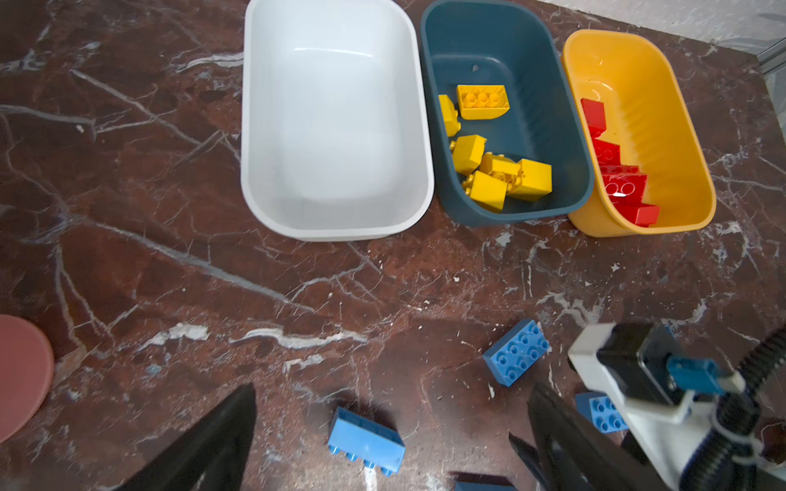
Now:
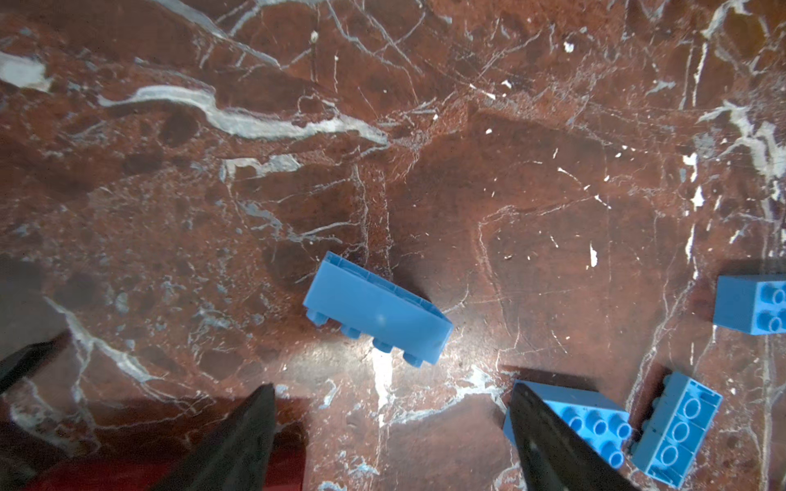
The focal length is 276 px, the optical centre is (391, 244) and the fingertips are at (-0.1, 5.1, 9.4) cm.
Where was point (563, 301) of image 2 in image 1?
[478, 423]
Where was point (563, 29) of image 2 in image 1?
[452, 271]
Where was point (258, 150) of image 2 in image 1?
[302, 354]
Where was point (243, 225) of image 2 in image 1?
[293, 396]
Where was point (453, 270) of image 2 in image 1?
[409, 409]
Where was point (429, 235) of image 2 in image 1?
[393, 390]
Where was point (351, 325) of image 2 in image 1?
[351, 453]
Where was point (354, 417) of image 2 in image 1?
out of view
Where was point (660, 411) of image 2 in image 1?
out of view
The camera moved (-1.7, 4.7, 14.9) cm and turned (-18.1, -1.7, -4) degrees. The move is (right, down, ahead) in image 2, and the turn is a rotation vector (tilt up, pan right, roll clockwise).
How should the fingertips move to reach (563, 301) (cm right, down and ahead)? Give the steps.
Same point in image 1: (478, 423)
Lens distortion: small
With the camera's turn undone = (478, 423) rotated by (18.1, 1.7, 4) degrees = (466, 323)
Shift in x = 466 − 563 = -97 px
Pixels from centre = 466 − 391 = 75 px
Depth = (focal length × move right − pixels from centre × move ahead) / shift = (276 × (-1.7) − 75 × 14.9) / (-97) = (-469.2 − 1117.5) / (-97) = -1586.7 / (-97) = 16.4 cm
Right of the camera ≈ 10.2 cm
Down from the camera ≈ 3.2 cm
From the fingertips = (right, down, depth) − fingertips = (10.2, 3.2, 16.4) − (-0.1, 5.1, 9.4) = (10.3, -1.9, 7.0) cm
If I closed now, would that point be between the fingertips? no
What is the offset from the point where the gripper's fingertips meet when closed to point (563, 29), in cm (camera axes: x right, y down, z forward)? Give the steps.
Same point in image 1: (452, 271)
Lens distortion: small, but non-square pixels can throw off triangulation
Depth ≈ 15.2 cm
Right of the camera ≈ 9.5 cm
Down from the camera ≈ -11.1 cm
From the fingertips = (right, down, depth) − fingertips = (9.5, -11.1, 15.2) − (-0.1, 5.1, 9.4) = (9.6, -16.2, 5.8) cm
If I closed now, would that point be between the fingertips? no
